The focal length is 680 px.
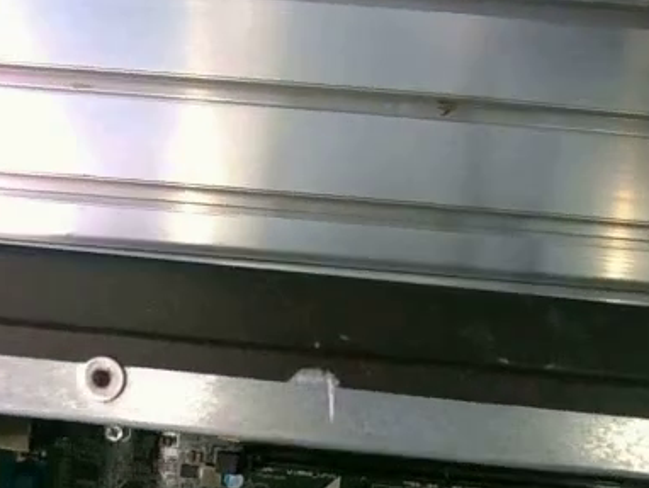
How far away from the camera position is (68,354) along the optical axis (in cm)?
7.3

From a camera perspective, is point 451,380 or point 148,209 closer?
point 451,380

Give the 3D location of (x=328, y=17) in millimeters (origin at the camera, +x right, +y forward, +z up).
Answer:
(2, 252, 81)

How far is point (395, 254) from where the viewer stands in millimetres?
249

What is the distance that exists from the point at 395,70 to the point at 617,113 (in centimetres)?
8.3

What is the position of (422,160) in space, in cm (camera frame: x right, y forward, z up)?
(3.6, 25.1, 3.0)

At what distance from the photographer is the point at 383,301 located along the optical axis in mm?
71

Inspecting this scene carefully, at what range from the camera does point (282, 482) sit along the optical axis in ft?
0.72

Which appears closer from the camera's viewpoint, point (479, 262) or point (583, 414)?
point (583, 414)

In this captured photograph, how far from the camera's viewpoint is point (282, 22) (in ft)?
0.83

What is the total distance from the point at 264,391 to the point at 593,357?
0.116 feet

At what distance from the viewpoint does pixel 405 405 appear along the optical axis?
0.07 m

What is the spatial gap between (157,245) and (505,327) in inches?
7.82

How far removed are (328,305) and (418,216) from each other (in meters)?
0.18

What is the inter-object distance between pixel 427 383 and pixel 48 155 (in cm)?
21.5

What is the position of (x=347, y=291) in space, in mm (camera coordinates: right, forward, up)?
(2, 71, -5)

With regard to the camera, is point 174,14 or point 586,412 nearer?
point 586,412

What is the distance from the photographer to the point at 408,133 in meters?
0.25

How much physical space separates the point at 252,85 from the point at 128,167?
54 millimetres

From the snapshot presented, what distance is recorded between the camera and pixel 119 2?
0.829 ft

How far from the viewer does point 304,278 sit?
72mm
